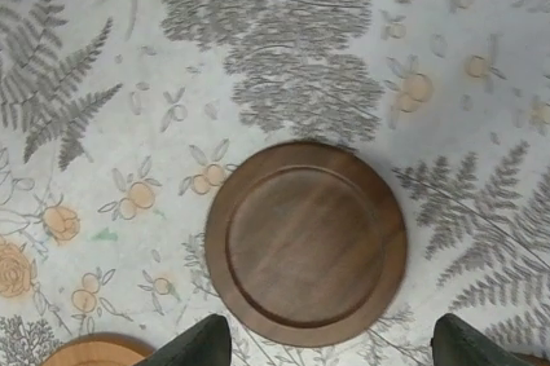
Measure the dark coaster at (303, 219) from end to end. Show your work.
True size ~ 8.9 cm
Endpoints: (305, 142), (305, 345)
Size in pixels = 345 - 142 = 203 px
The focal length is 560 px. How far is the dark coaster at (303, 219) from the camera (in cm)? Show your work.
Distance from the camera = focal length * true size / size in pixels = 560 * 8.9 / 203 = 24.6 cm
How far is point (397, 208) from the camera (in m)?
0.236
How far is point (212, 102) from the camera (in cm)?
24.5
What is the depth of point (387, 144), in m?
0.237
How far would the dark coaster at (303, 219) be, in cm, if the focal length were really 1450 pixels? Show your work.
Distance from the camera = focal length * true size / size in pixels = 1450 * 8.9 / 203 = 63.6 cm
